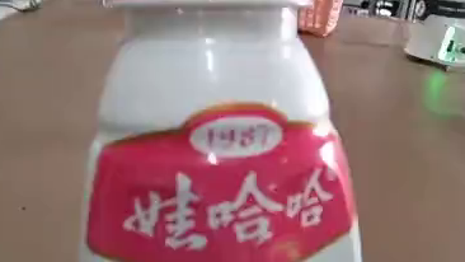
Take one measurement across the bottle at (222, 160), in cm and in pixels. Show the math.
Real size ≈ 4.5 cm
Opposite edges: (88, 160), (347, 160)
Apparent size = 347 - 88 = 259 px
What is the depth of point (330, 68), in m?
1.00
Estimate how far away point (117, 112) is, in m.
0.08
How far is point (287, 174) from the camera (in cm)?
7.8
